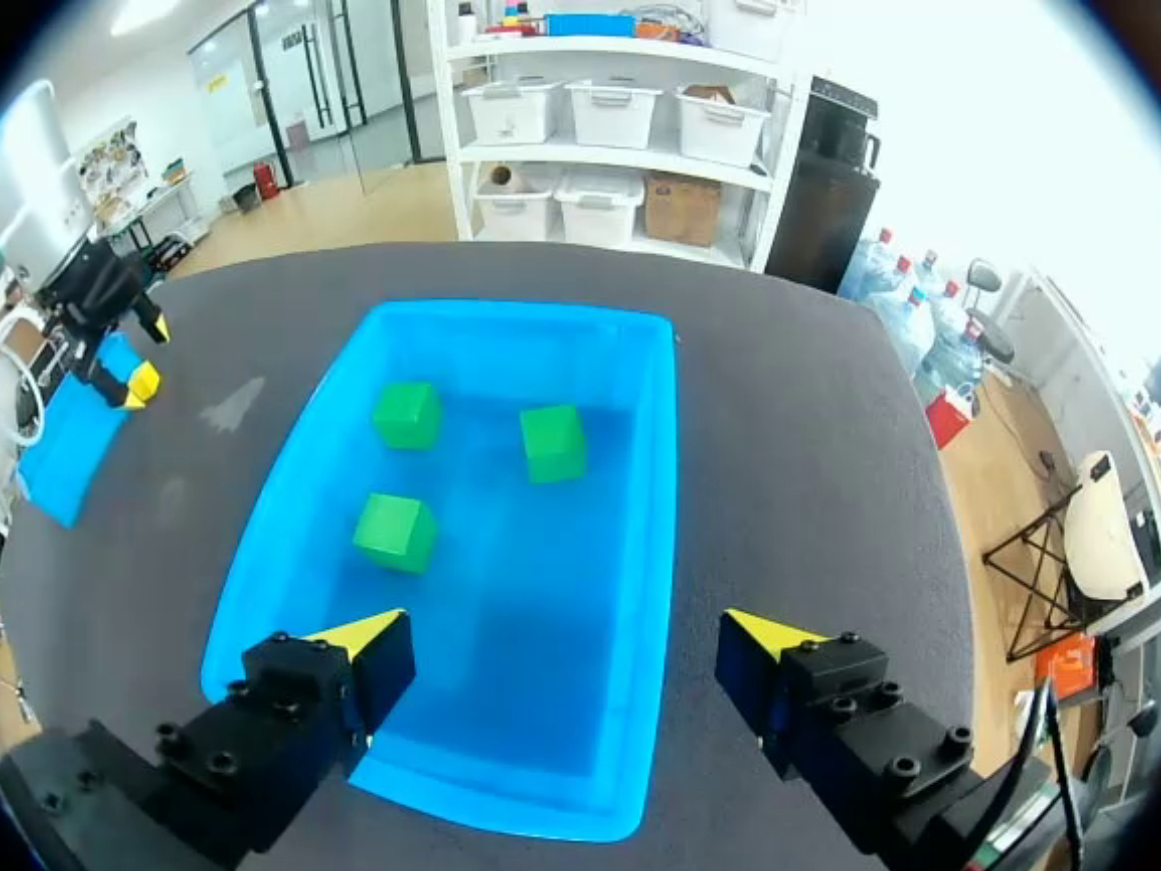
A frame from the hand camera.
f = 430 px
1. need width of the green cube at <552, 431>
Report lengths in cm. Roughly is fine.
3 centimetres
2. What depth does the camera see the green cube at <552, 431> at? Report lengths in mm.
214 millimetres
